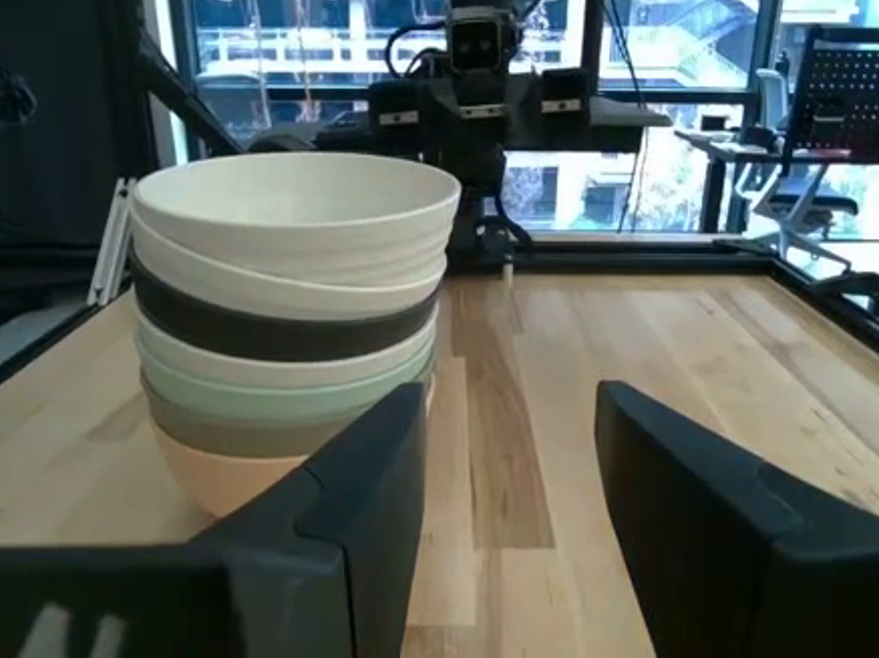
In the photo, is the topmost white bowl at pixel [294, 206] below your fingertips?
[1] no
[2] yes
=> [1]
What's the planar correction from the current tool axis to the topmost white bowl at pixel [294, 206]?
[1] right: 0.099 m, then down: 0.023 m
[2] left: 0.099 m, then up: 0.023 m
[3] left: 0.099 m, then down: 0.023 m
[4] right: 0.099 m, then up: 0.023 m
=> [3]
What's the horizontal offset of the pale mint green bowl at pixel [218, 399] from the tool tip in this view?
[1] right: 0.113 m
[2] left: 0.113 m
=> [2]
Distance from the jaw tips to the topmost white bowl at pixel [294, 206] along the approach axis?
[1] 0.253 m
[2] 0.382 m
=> [1]
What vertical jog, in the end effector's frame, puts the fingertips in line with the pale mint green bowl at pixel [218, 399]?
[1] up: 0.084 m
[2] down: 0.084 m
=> [2]
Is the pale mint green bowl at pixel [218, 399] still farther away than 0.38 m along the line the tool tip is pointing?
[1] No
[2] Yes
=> [1]
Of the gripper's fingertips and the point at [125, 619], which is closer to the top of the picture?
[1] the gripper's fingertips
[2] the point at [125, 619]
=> [1]
